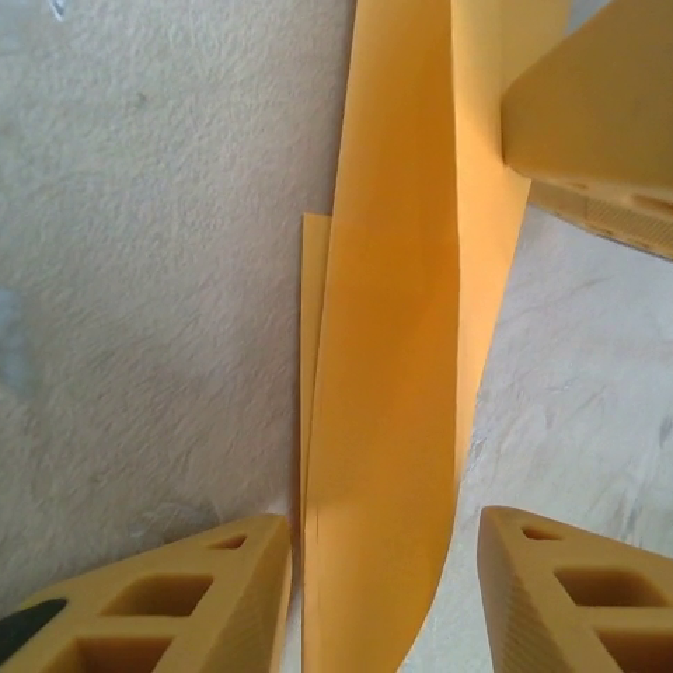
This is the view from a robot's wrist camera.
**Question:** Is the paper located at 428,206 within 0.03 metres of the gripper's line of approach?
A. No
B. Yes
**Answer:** A

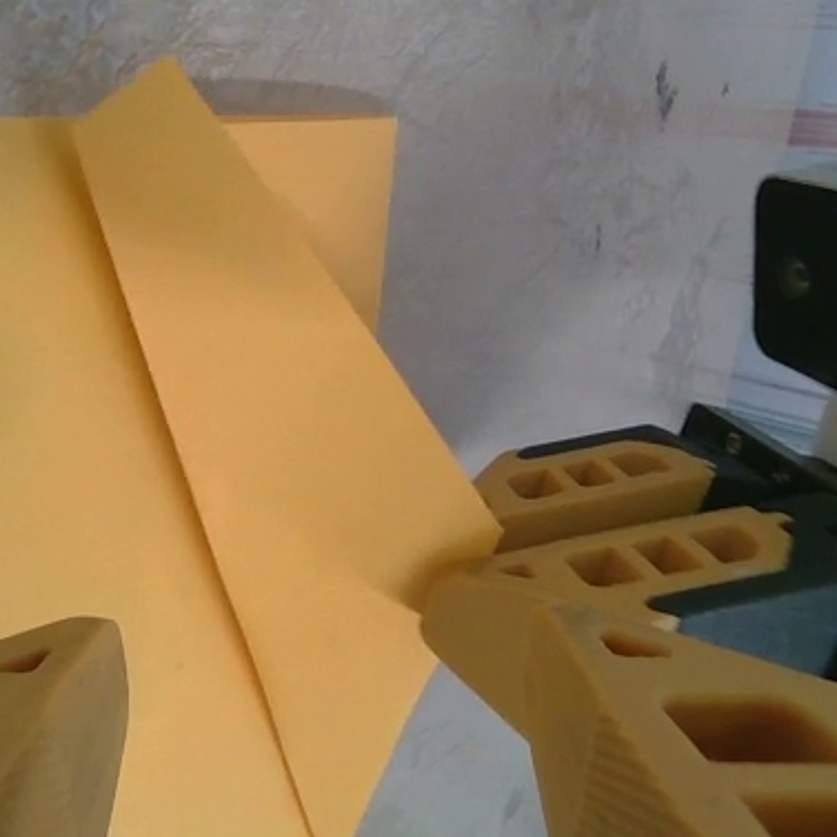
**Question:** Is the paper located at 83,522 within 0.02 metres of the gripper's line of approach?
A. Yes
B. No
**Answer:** B

